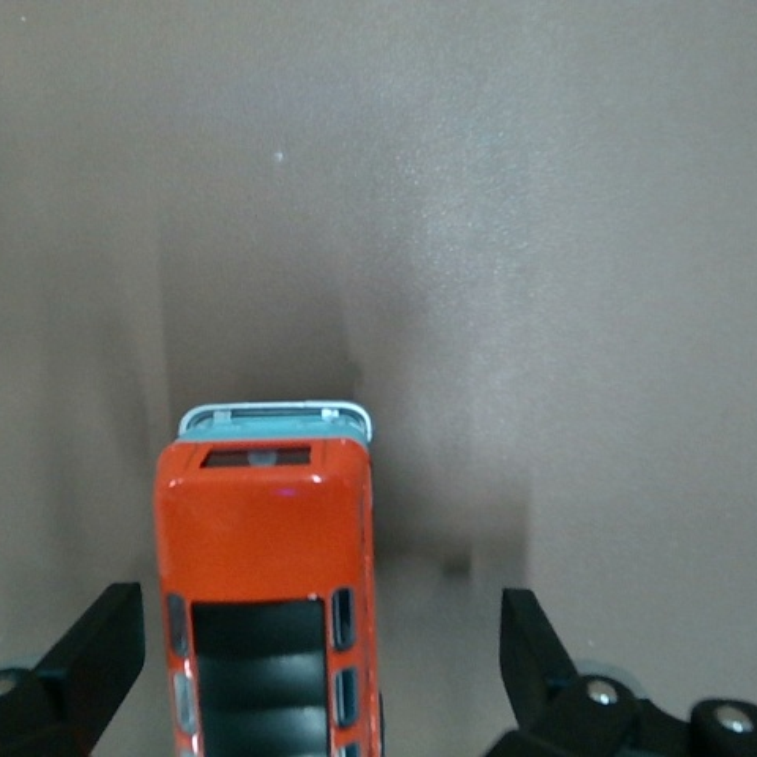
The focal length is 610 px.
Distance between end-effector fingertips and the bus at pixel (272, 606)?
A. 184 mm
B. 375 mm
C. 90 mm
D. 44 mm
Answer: D
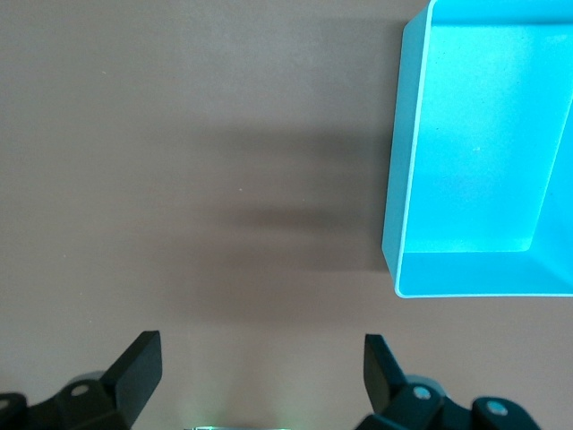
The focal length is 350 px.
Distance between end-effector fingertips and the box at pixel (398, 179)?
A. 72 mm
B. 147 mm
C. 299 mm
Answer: C
